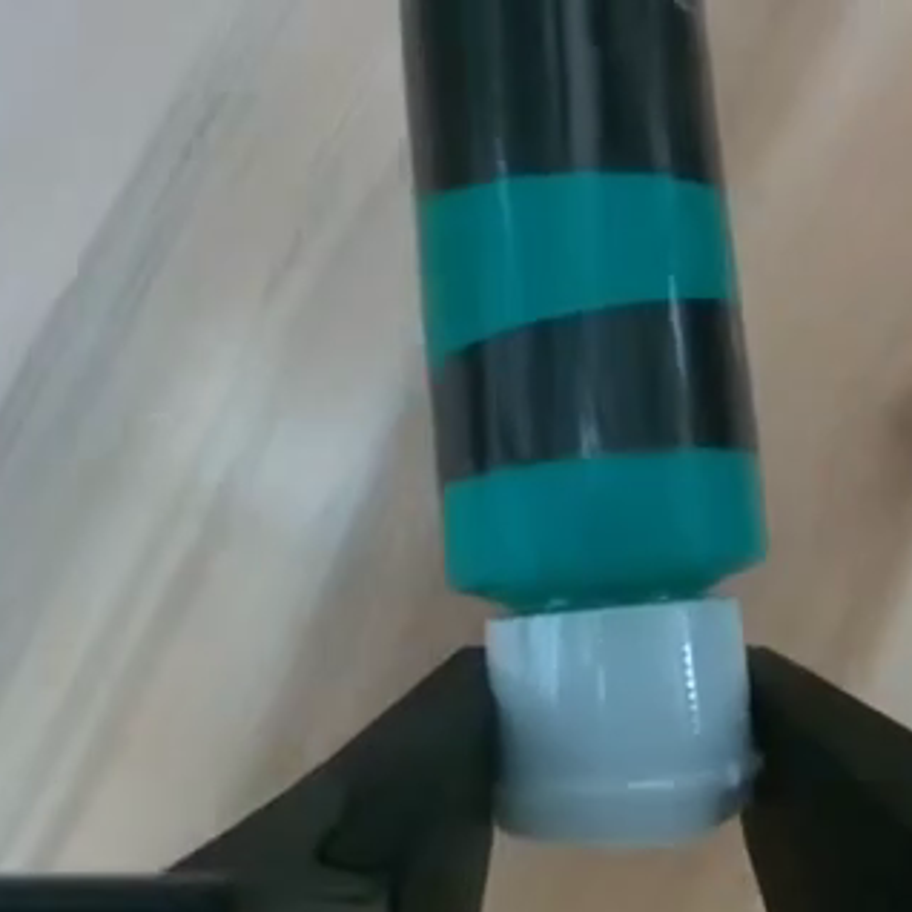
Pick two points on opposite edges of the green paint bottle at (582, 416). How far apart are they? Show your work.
True span ≈ 3.1 cm
Edges: (436, 432), (749, 398)
Span in the image = √((749 − 436)² + (432 − 398)²) = 315 px
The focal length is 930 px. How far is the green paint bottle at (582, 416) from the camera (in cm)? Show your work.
Depth = focal length × true span ÷ span in the image = 930 × 3.1 ÷ 315 = 9.2 cm
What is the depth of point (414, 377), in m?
0.136
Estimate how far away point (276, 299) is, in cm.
13.6
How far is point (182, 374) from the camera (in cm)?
13.4
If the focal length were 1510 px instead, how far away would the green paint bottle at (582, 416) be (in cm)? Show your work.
Depth = focal length × true span ÷ span in the image = 1510 × 3.1 ÷ 315 = 14.9 cm
